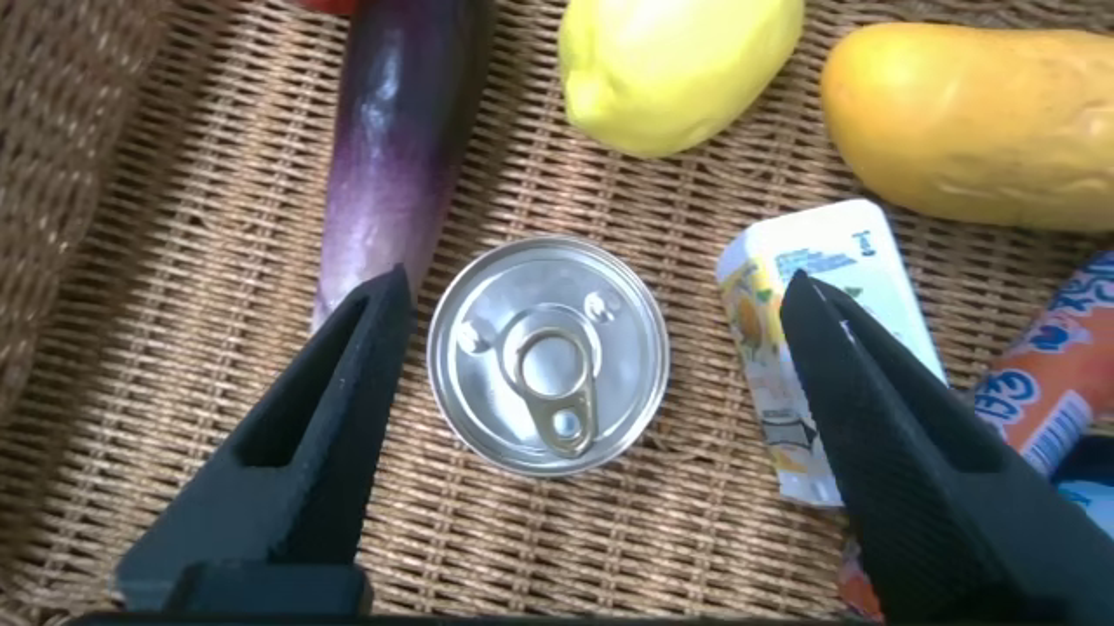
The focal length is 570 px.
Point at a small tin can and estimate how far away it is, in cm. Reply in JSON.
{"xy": [549, 357], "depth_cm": 15.1}
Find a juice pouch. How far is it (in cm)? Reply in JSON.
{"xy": [885, 282], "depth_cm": 15.2}
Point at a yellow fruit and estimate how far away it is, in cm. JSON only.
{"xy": [984, 122], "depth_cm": 16.0}
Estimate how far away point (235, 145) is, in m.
0.206
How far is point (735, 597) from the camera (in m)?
0.185
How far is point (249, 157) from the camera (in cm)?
20.5
